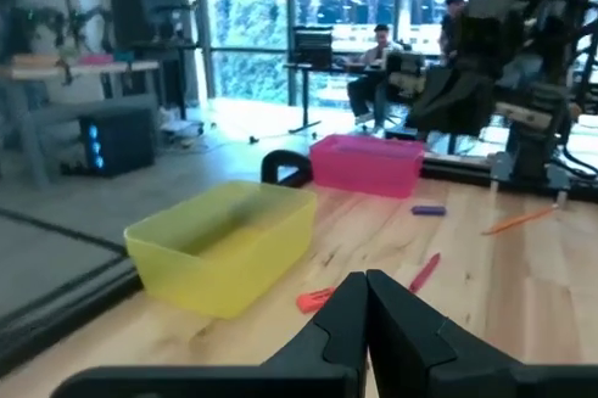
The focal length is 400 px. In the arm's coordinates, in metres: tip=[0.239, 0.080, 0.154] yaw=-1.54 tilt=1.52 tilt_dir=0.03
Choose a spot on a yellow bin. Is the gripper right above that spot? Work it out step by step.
Yellow bin: pixel (216, 247)
Going straight down, the gripper lands: below the picture
Offset right in the picture ≈ -0.137 m
Offset up in the picture ≈ 0.328 m
Picture right, in the arm's axes = (cos(yaw), sin(yaw)) = (cos(-1.54), sin(-1.54)) = (0.031, -1.000)
Picture up, in the arm's axes = (-sin(yaw), cos(yaw)) = (1.000, 0.031)
Move = offset right * picture right + offset up * picture up = -0.137 * (0.031, -1.000) + 0.328 * (1.000, 0.031) = (0.324, 0.147) m
Goal = tip + move = (0.239, 0.080) + (0.324, 0.147) = (0.563, 0.227) m
Distance to move = sqrt(0.324^2 + 0.147^2) = 0.356 m
Lined up (within 0.02 m)? 0.356 >= 0.02, so no
